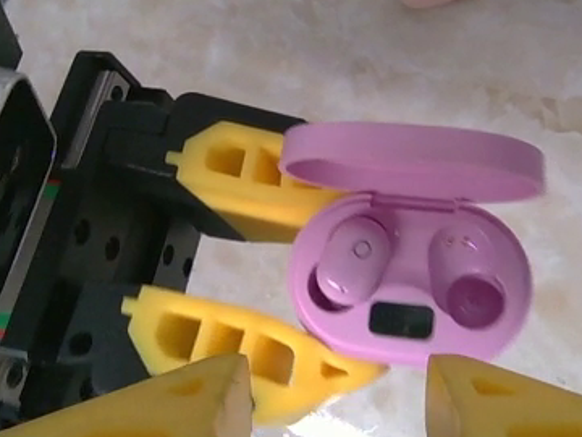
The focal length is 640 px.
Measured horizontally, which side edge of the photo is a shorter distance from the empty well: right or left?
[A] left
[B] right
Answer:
[B]
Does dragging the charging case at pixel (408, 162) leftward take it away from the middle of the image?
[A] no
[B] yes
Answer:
[A]
